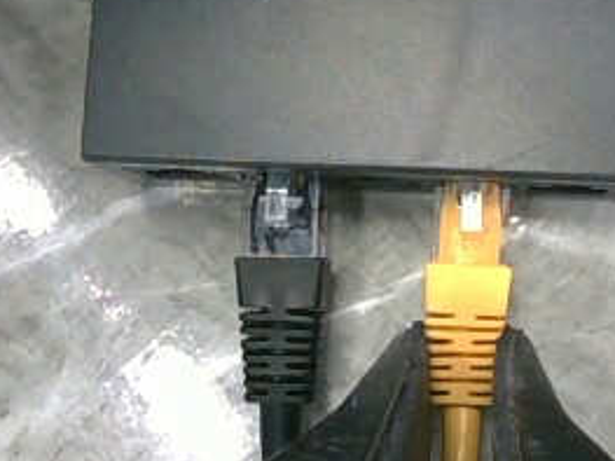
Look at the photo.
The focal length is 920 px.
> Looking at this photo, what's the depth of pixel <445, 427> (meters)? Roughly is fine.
0.14 m
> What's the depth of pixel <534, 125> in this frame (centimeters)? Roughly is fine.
13 cm
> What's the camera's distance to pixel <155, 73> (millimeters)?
137 mm
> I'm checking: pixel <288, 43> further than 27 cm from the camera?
no
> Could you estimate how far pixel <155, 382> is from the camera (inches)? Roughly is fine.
6 in
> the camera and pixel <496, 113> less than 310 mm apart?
yes
